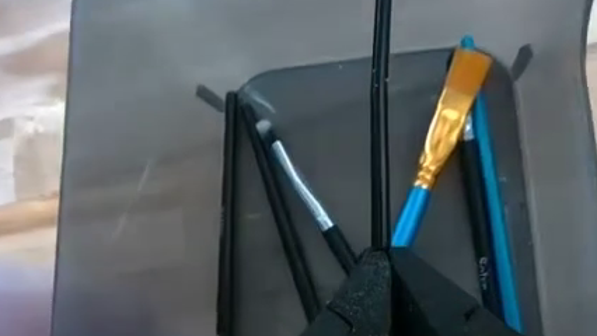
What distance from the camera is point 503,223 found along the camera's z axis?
0.521ft

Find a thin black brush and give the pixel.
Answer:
(381,98)

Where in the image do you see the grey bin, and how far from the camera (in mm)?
[143, 142], 214 mm

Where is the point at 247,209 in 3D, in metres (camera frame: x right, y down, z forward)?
(-0.021, 0.017, 0.192)

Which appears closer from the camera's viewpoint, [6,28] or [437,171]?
[437,171]

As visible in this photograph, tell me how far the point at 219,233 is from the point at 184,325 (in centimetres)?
4.0

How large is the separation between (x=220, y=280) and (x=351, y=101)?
91mm

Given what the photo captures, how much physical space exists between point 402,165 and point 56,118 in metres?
0.168

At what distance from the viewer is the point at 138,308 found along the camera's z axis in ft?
0.645

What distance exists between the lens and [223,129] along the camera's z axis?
20.4 centimetres

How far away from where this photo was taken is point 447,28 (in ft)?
0.599

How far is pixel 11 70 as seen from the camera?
0.247 meters

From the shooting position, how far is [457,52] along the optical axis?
175mm

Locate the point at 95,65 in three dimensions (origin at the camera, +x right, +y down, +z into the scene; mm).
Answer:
(-97, -50, 232)

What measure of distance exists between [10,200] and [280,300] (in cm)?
14.3

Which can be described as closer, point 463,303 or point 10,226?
point 463,303

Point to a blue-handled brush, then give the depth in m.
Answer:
(430, 161), 0.163 m

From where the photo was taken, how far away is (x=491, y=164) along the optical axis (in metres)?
0.164

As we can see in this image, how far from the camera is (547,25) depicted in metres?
0.170

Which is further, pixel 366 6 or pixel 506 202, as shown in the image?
pixel 366 6
